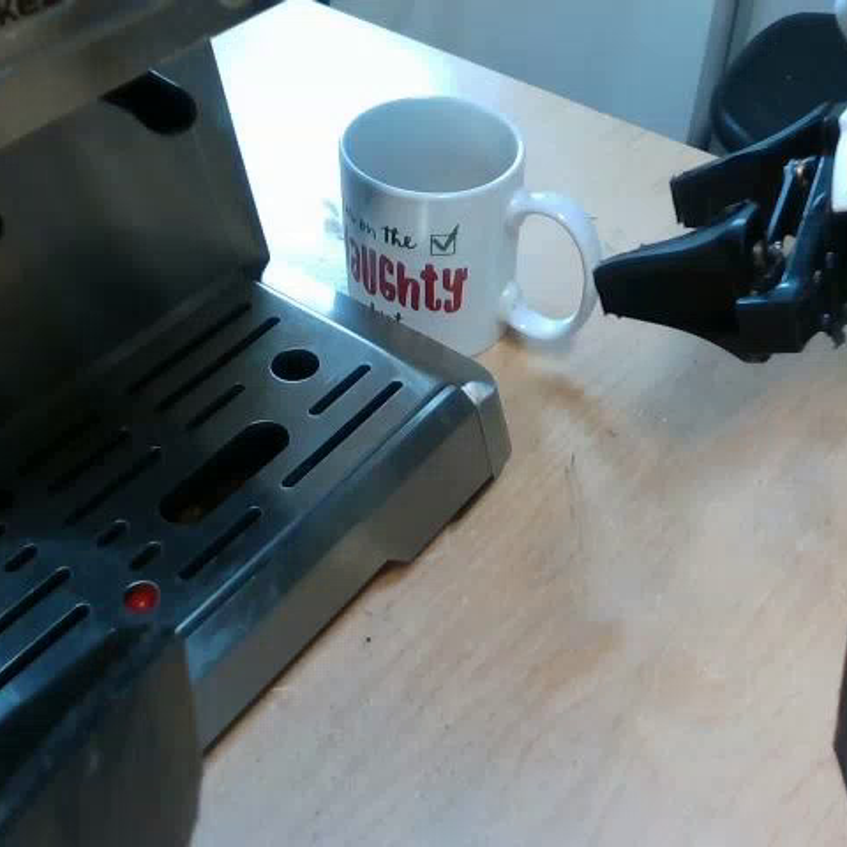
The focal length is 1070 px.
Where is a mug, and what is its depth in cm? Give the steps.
Location: (431, 221)
Edges: (463, 99), (478, 351)
Span in pixels = √((478 - 463)² + (351 - 99)²) = 252 px
True span ≈ 11.4 cm
Depth = focal length · true span / span in pixels = 1070 · 11.4 / 252 = 48.4 cm
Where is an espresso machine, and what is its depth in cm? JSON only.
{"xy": [83, 230], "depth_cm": 37.1}
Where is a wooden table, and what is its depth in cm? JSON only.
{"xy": [666, 583], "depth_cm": 42.4}
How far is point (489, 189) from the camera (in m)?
0.440
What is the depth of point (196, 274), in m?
0.431
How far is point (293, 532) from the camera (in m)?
0.360
